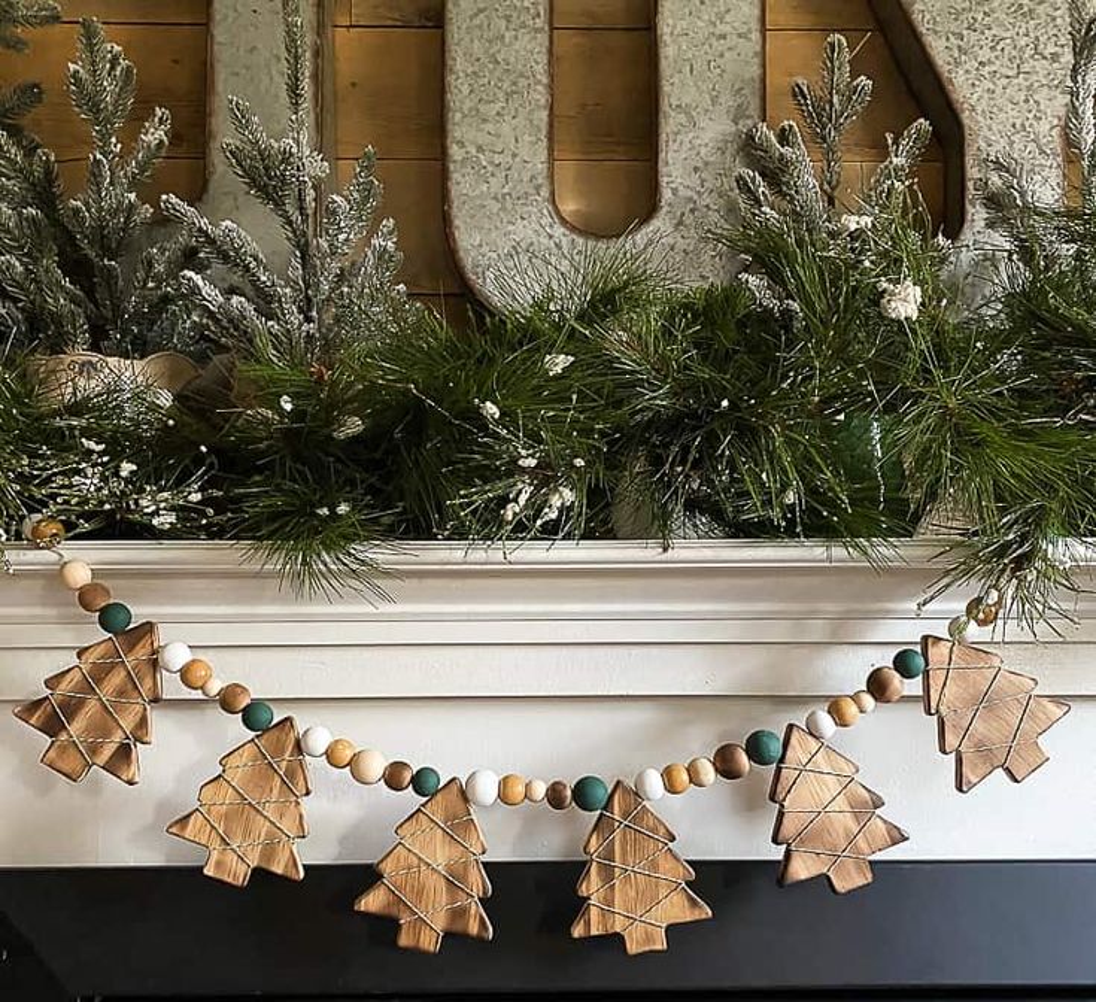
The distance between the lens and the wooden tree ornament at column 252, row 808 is 1.38 m.
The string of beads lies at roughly 1.38 m from the camera.
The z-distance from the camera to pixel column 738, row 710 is 1.44 m.
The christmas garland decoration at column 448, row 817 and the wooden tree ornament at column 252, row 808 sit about 0.15 m from each other.
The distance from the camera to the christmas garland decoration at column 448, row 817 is 1.38 m.
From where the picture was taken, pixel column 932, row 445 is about 1.32 m away.
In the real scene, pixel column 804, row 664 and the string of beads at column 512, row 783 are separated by 0.26 m, point to point.
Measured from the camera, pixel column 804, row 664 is 1.43 m away.
